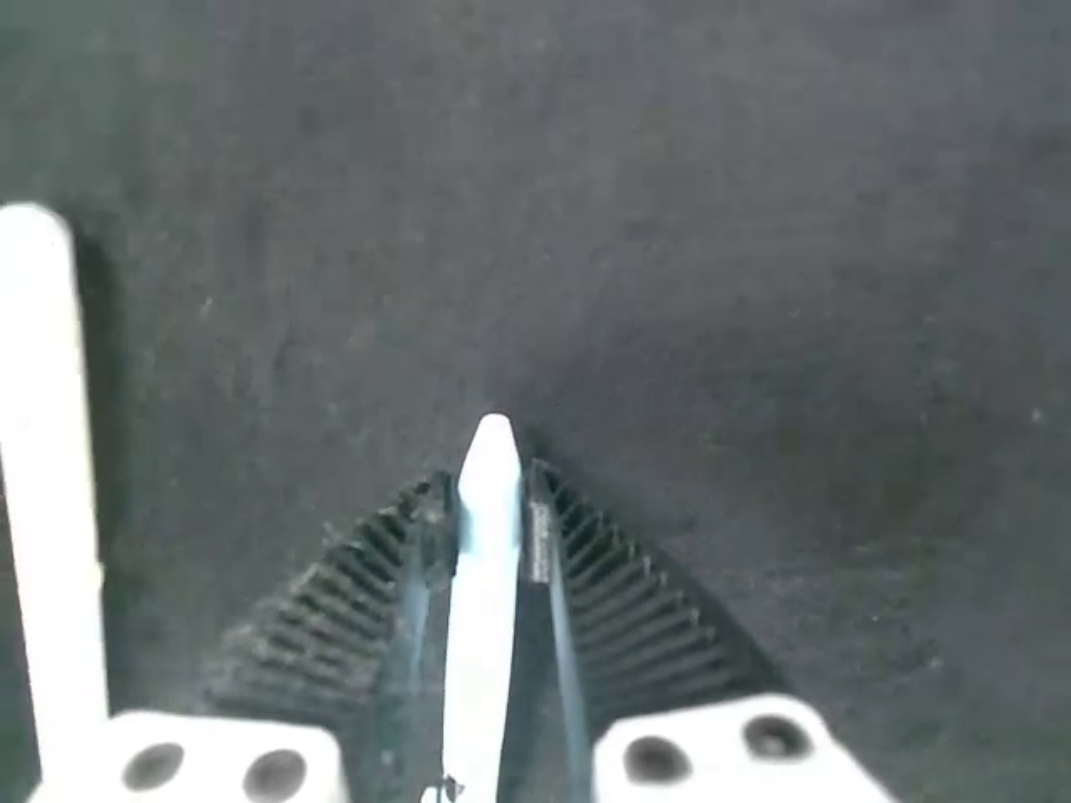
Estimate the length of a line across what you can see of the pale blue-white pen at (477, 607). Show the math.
Real size ≈ 1.1 cm
Edges: (451, 606), (514, 610)
Size in the image = √((514 - 451)² + (610 - 606)²) = 63 px
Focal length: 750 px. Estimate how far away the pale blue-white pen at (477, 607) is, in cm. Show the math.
Distance = focal length · real size / size in the image = 750 · 1.1 / 63 = 13.1 cm
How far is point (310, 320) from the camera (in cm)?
13.0
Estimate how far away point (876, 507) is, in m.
0.141
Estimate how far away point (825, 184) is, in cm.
12.3
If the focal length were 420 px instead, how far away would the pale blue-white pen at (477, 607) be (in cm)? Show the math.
Distance = focal length · real size / size in the image = 420 · 1.1 / 63 = 7.3 cm
